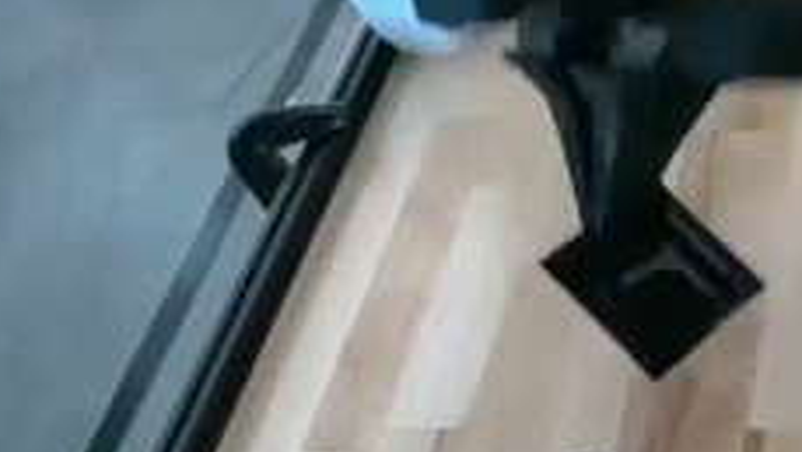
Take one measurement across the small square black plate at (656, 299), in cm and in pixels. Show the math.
True size ≈ 5.7 cm
Edge pixels: (602, 325), (703, 224)
Size in the image = √((703 − 602)² + (325 − 224)²) = 143 px
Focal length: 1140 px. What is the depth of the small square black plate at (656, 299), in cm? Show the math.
Depth = focal length × true size ÷ size in the image = 1140 × 5.7 ÷ 143 = 45.4 cm
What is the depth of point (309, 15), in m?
2.654
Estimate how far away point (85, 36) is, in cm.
301.9
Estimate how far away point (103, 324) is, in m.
2.232
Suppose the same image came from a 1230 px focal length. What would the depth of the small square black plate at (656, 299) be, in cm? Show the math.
Depth = focal length × true size ÷ size in the image = 1230 × 5.7 ÷ 143 = 49.0 cm
